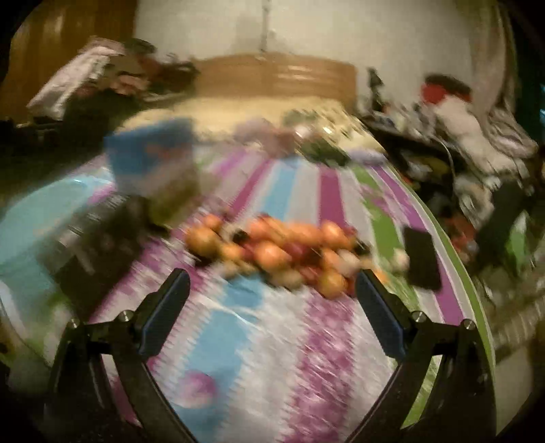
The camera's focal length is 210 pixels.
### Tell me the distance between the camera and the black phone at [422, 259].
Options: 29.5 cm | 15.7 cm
29.5 cm

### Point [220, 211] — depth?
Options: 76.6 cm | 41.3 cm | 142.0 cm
41.3 cm

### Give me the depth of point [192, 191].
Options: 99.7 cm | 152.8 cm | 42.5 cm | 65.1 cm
42.5 cm

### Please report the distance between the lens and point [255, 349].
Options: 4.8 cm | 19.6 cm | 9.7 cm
19.6 cm

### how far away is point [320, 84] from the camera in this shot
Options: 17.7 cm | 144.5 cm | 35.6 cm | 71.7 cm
144.5 cm

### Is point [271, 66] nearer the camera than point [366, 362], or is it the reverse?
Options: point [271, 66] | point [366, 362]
point [366, 362]

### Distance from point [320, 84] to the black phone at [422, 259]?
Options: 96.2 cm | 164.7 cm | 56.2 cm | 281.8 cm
164.7 cm

